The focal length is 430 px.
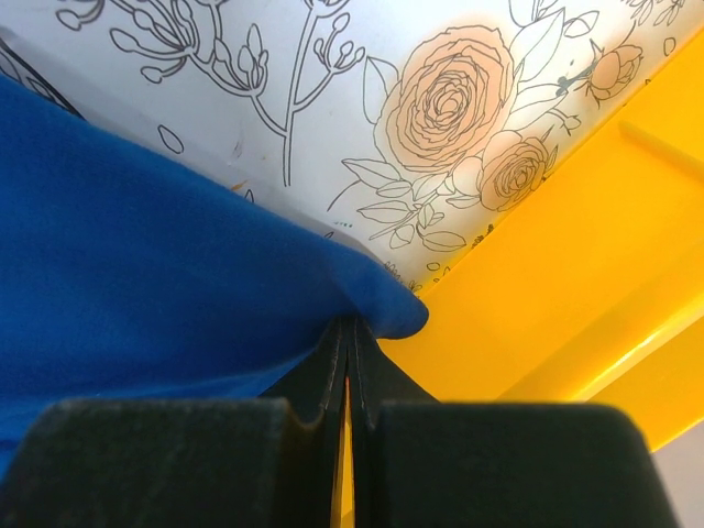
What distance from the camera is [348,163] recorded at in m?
0.110

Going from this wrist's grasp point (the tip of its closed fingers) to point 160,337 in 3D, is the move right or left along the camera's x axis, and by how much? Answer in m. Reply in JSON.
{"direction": "left", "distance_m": 0.051}

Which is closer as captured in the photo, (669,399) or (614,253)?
(614,253)

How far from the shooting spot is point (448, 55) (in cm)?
10.1

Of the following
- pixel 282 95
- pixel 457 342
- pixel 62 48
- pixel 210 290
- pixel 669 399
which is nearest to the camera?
pixel 62 48

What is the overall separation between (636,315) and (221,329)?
11.0cm

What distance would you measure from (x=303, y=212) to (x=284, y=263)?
1.5 cm

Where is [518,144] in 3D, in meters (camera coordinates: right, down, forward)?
(0.050, -0.038, 0.130)

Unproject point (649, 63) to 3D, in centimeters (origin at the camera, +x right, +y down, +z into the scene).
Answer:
(9.0, -6.2, 13.0)

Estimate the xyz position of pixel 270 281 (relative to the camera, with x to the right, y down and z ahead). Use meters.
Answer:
(-0.023, 0.003, 0.119)

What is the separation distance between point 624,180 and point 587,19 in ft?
0.147

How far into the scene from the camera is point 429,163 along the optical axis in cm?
12.1

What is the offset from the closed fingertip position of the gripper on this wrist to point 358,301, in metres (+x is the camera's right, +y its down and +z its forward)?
(0.003, -0.009, -0.012)

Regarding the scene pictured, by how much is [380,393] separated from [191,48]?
7.3cm

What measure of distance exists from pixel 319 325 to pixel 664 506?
11.3 centimetres

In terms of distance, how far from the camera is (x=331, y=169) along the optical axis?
0.359ft

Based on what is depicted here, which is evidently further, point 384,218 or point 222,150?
point 384,218

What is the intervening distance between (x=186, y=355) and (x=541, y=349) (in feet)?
0.334

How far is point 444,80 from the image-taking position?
105 millimetres

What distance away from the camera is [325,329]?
13.7cm

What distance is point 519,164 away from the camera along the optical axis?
0.137 m

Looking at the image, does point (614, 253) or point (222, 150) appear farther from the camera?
point (614, 253)

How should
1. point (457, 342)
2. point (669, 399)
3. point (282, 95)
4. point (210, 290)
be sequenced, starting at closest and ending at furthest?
point (282, 95)
point (210, 290)
point (457, 342)
point (669, 399)

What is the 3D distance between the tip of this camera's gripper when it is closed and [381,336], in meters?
0.013

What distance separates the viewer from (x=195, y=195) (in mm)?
95

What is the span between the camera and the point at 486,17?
0.322 feet

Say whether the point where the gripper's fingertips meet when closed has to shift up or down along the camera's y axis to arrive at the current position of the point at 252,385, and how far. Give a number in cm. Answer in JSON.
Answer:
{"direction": "down", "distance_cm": 2.1}
